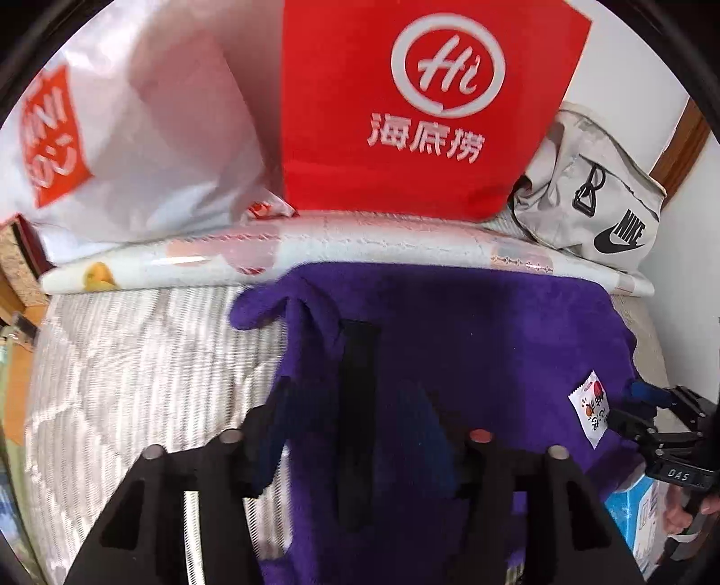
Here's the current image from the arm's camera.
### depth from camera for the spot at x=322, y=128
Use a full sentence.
In this image, the depth of the spot at x=322, y=128 is roughly 6.8 inches.

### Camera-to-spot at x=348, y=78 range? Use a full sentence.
From where the picture was taken, the spot at x=348, y=78 is about 5.3 inches away.

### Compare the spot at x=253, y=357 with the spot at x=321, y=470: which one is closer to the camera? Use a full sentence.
Comparing how far the spot at x=253, y=357 and the spot at x=321, y=470 are from the camera, the nearer is the spot at x=321, y=470.

